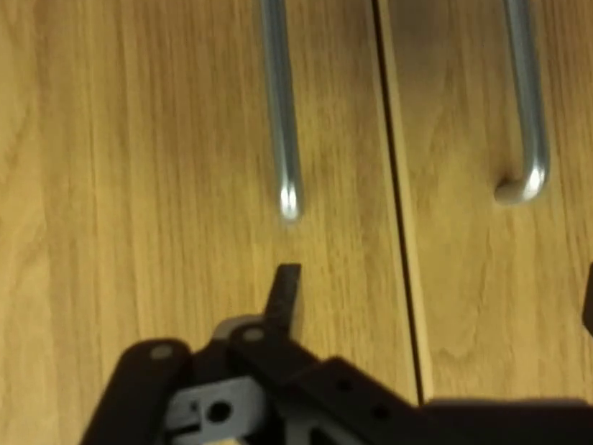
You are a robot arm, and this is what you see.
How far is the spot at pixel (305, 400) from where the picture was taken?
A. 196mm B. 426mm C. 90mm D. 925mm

C

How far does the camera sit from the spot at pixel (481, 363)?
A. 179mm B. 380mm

A

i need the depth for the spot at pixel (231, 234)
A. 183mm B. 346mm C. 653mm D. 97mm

A

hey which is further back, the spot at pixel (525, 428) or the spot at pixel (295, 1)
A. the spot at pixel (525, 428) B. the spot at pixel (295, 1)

B

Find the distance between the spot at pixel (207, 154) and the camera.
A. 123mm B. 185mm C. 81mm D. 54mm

B

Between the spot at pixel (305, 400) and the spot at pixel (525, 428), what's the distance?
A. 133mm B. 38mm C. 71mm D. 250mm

B

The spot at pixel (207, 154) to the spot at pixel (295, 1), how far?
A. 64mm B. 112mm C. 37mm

A

